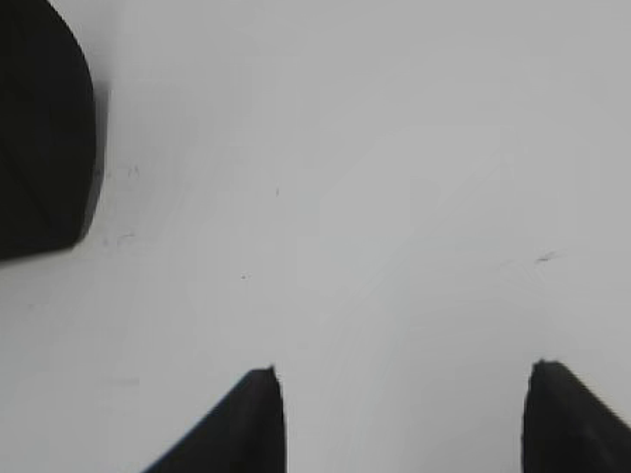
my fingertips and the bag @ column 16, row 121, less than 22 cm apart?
Nope
